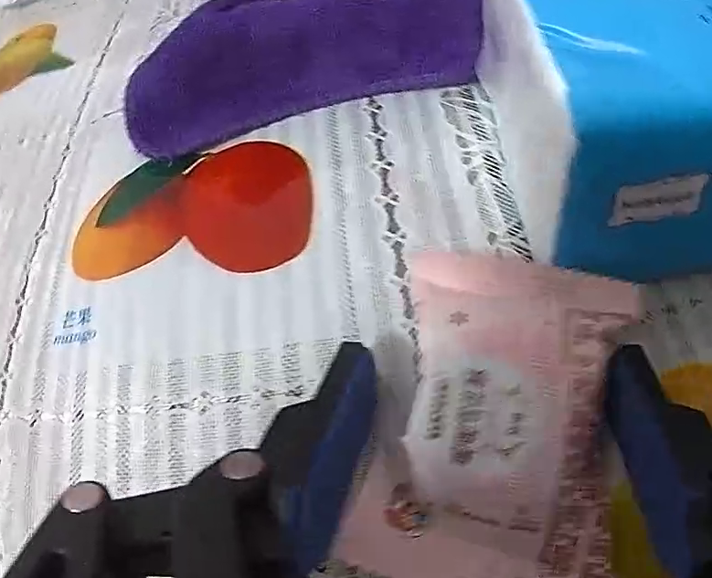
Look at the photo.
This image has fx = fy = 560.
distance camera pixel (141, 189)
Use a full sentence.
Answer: The z-distance from the camera to pixel (141, 189) is 17.6 centimetres.
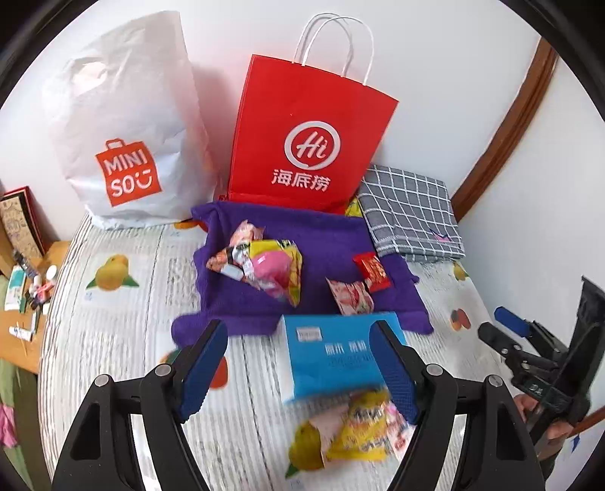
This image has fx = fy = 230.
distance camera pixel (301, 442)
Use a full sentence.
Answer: The z-distance from the camera to pixel (301, 442) is 20.3 centimetres.
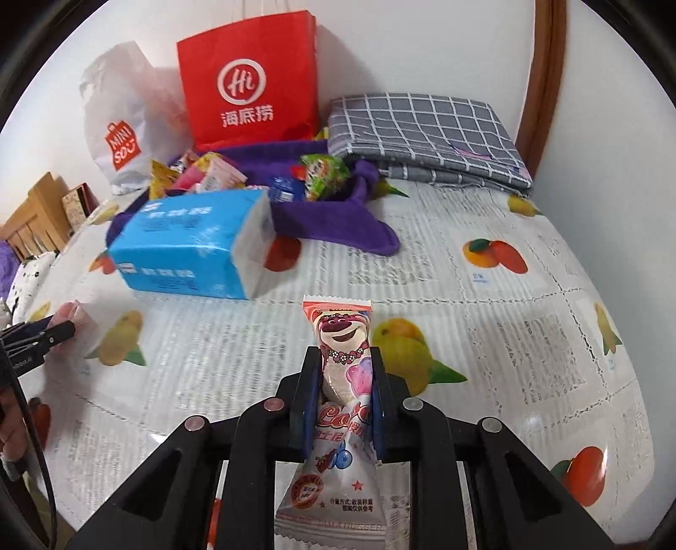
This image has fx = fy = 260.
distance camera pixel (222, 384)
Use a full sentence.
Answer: The z-distance from the camera to pixel (222, 384) is 15.6 centimetres.
